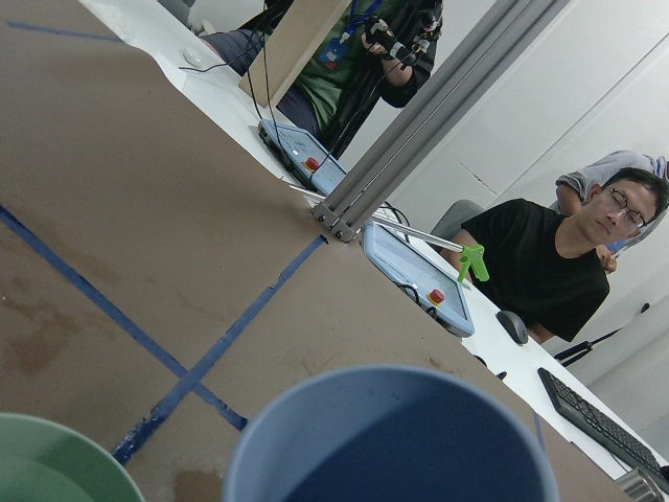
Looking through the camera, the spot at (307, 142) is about 1.21 metres away.
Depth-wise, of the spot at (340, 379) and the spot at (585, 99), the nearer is the spot at (340, 379).
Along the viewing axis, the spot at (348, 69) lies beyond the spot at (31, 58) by 1.06 metres.
